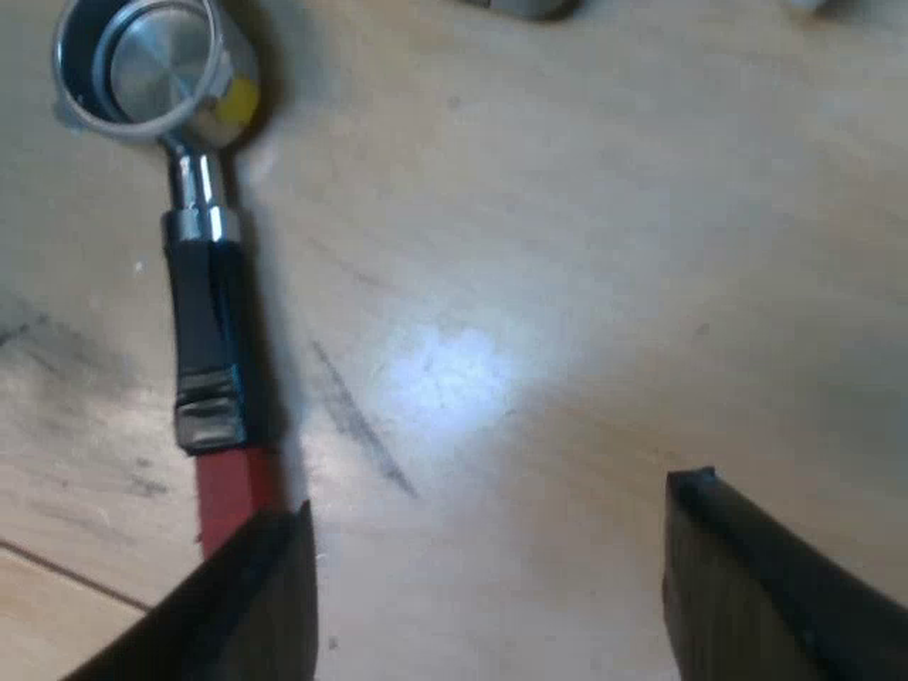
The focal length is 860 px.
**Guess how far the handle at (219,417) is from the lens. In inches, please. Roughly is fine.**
11 inches

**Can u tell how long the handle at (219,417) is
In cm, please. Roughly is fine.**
7 centimeters

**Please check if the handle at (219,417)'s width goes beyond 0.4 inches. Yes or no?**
yes

